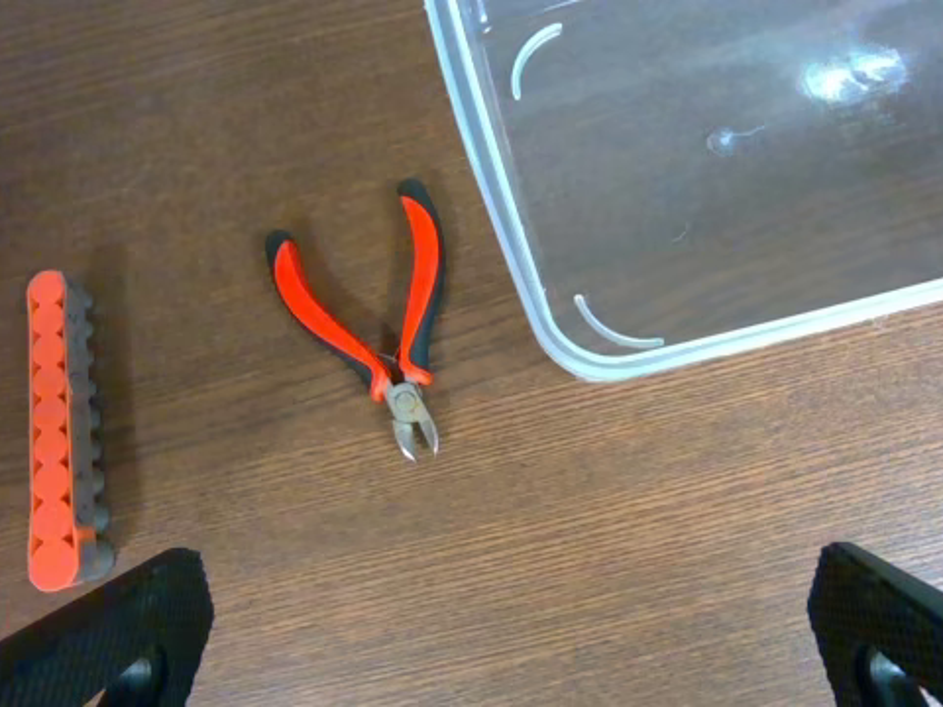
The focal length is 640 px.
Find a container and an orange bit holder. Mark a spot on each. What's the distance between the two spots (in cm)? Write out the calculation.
Container: pixel (773, 169), depth ≈ 25.7 cm
Orange bit holder: pixel (69, 552), depth ≈ 22.7 cm
Difference in the image plane ≈ 30.2 cm
Depth difference = 25.7 − 22.7 = 3.0 cm
Distance = √(difference in the image plane² + depth difference²) = √(30.2² + 3.0²) = 30.3 cm
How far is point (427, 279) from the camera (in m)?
0.25
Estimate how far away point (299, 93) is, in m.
0.28
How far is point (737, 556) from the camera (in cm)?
23.1
